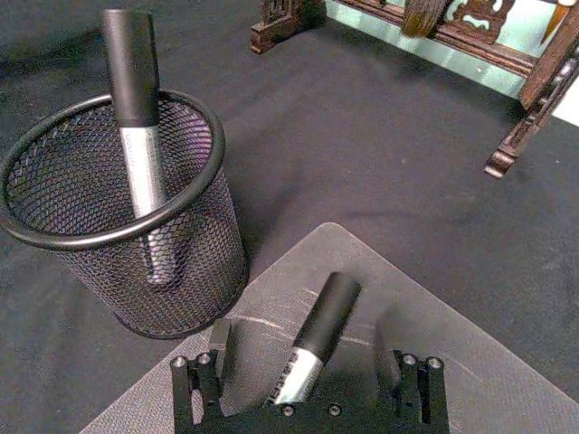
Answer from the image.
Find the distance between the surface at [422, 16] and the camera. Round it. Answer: I'd estimate 10 inches.
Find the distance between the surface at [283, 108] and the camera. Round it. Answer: I'd estimate 12 inches.
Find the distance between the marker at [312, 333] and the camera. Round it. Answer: I'd estimate 7 inches.
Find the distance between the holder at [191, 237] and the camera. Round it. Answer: I'd estimate 5 inches.
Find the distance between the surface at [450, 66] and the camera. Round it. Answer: I'd estimate 13 inches.
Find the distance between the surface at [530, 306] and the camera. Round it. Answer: I'd estimate 8 inches.
